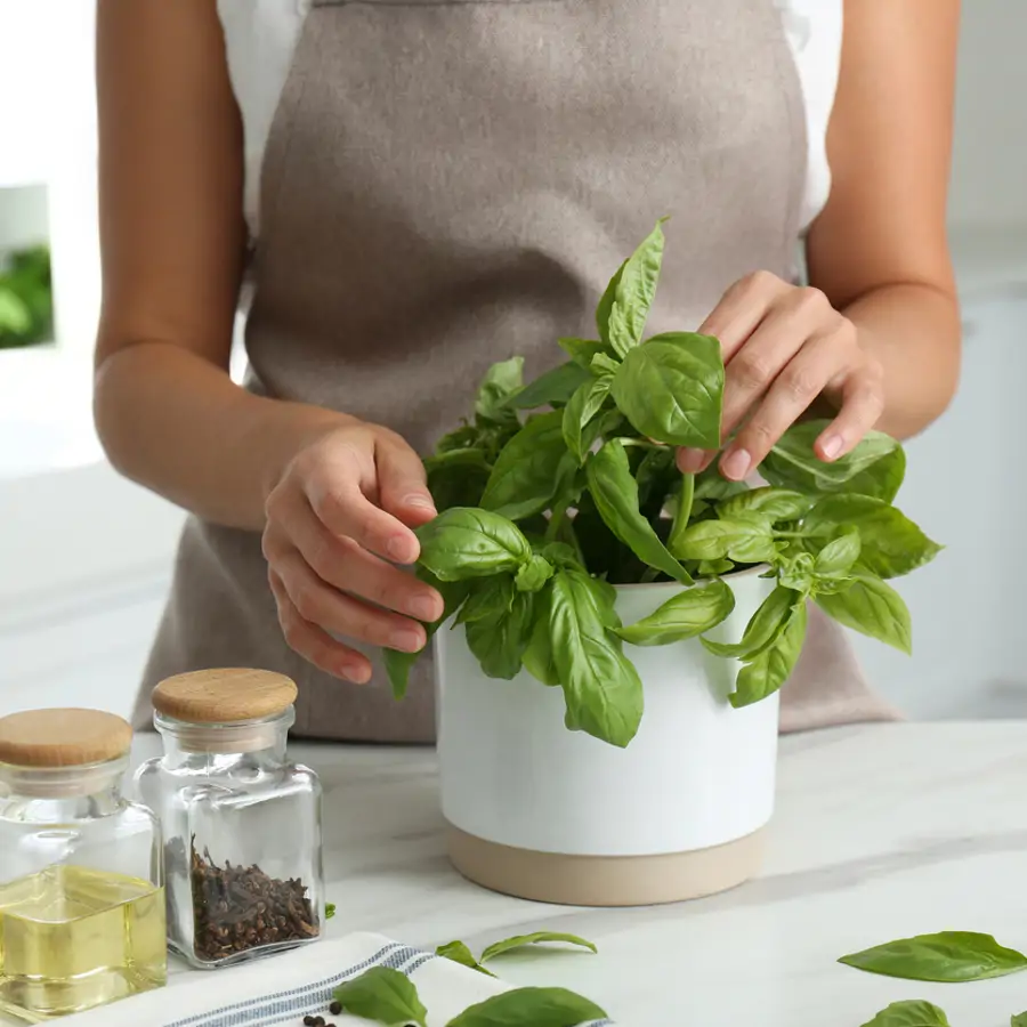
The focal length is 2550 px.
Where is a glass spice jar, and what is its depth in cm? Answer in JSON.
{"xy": [234, 817], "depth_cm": 98.1}
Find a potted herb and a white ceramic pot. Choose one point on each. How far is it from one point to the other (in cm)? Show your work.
Potted herb: at (632, 613), depth ≈ 99.1 cm
White ceramic pot: at (599, 786), depth ≈ 101.3 cm
Offset in the image plane ≈ 7.1 cm
Depth offset = 101.3 - 99.1 = 2.2 cm
Distance = √(offset in the image plane² + depth offset²) = √(7.1² + 2.2²) = 7.4 cm
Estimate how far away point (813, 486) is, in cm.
105.5
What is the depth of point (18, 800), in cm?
93.8
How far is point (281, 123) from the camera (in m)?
1.304
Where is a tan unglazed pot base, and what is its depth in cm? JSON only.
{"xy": [606, 872], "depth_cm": 103.1}
